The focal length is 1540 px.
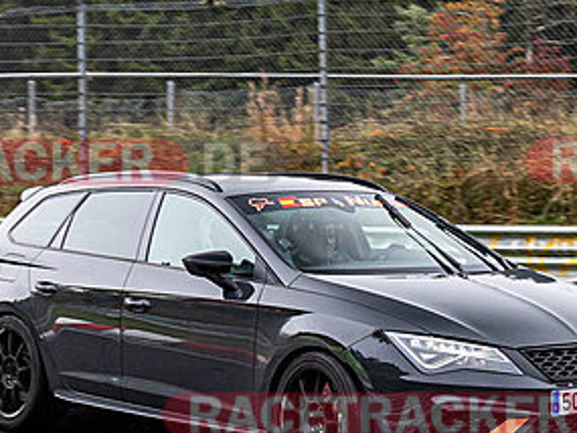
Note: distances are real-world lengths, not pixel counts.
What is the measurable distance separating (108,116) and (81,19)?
126 cm

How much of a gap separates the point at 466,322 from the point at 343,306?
2.04ft

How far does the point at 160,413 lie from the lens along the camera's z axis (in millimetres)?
8233

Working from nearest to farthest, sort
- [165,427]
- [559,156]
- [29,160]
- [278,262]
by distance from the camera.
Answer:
[278,262]
[165,427]
[559,156]
[29,160]

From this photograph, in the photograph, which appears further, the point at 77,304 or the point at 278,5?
the point at 278,5

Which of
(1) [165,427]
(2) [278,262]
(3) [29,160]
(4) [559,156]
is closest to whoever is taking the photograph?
(2) [278,262]

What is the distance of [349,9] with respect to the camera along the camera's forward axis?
57.1ft

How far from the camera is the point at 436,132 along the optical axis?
17945mm

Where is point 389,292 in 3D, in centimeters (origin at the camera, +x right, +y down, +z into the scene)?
(49, 37, 744)

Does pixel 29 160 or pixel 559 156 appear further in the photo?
pixel 29 160

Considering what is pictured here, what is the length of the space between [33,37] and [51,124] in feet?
3.79

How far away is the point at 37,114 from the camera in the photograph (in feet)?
68.2

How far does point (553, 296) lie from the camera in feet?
25.0

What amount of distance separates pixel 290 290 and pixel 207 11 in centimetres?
1122

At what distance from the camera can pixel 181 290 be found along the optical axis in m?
8.22

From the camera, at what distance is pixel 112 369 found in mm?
8572

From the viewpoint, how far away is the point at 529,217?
17.1 meters

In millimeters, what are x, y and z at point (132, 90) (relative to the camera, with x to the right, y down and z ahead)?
(-1933, -1579, 19389)

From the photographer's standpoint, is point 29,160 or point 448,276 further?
point 29,160

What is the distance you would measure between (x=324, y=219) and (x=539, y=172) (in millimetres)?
9117

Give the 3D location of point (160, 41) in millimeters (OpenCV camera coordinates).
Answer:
(-1555, -2149, 19040)

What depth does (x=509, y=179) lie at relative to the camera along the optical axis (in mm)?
17331

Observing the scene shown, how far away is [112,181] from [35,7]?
1095 cm
